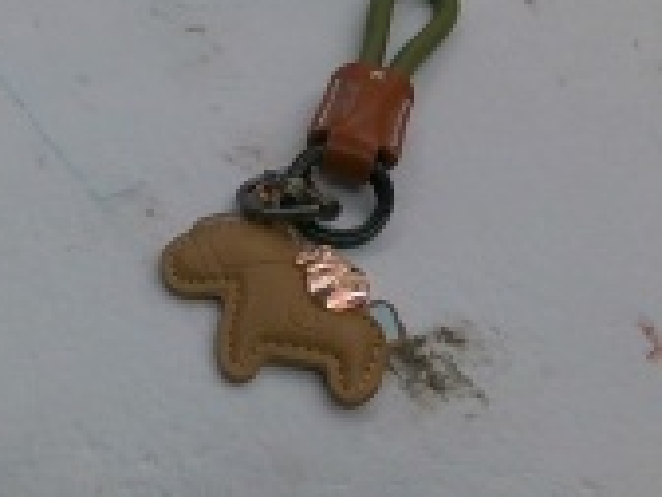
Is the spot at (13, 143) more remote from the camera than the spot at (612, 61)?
no

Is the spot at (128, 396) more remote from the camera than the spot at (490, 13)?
no

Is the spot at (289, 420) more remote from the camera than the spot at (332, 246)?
no

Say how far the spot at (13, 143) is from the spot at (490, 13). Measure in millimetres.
The distance is about 161 mm.

